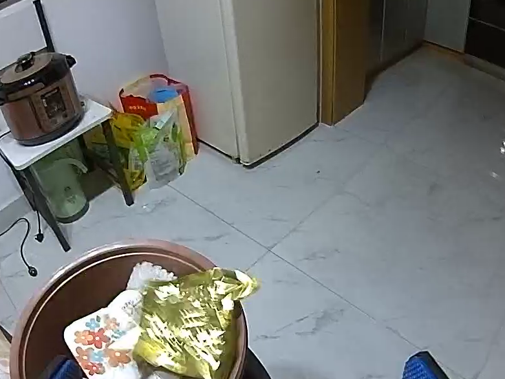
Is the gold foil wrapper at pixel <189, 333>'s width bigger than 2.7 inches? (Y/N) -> Y
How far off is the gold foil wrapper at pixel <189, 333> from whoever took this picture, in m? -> 0.352 metres
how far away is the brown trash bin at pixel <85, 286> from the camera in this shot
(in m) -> 0.459 metres
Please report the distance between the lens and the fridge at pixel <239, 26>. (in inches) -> 47.0 inches
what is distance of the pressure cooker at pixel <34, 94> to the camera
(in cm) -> 103.4 centimetres
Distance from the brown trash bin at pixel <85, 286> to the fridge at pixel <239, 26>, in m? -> 1.085 metres
